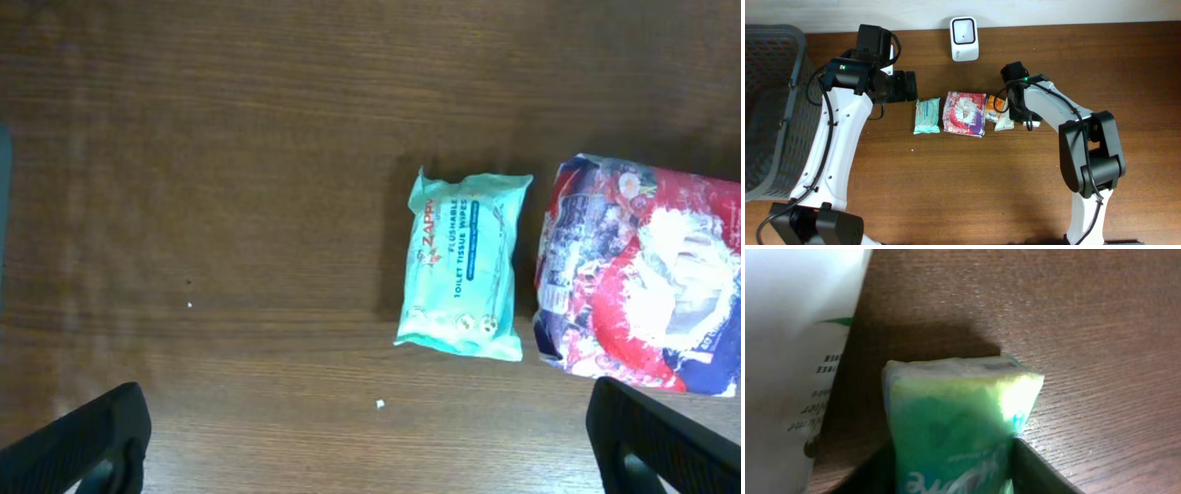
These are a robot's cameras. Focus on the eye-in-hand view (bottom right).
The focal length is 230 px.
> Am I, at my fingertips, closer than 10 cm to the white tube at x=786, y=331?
yes
